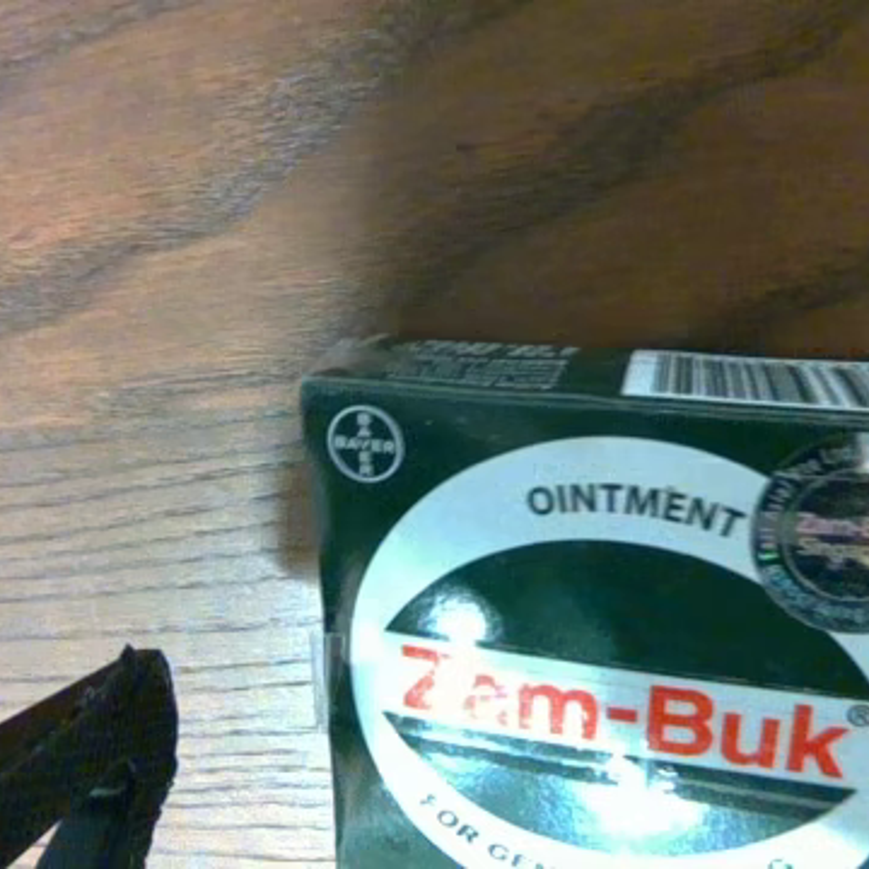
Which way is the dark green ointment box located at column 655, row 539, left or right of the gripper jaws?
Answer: Right, I think.
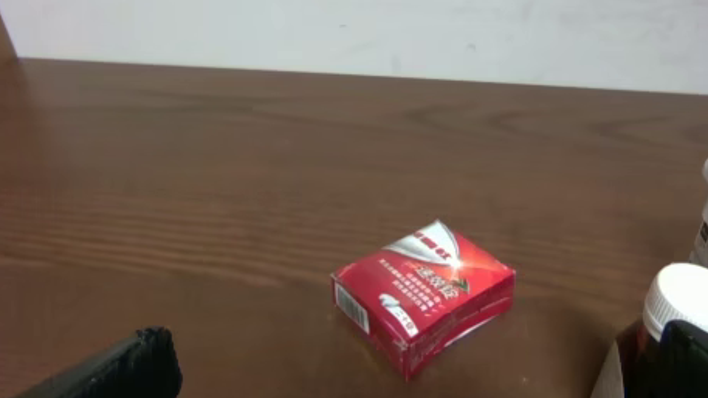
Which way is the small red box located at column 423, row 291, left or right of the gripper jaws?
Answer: Right, I think.
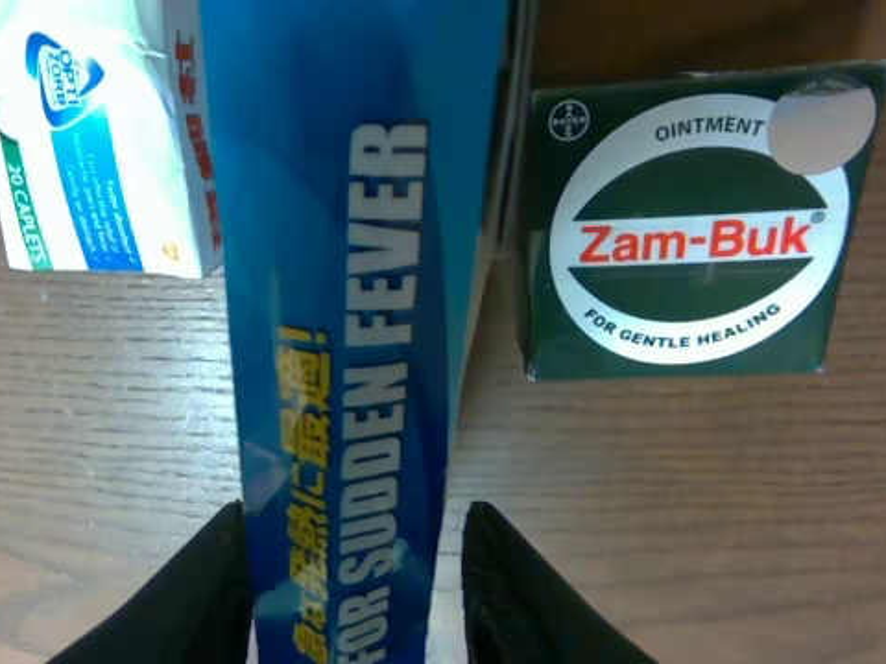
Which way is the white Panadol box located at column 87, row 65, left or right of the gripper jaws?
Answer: Left, I think.
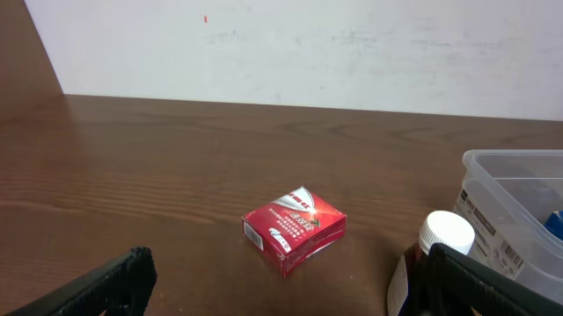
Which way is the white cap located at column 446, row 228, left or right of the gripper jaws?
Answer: Right, I think.
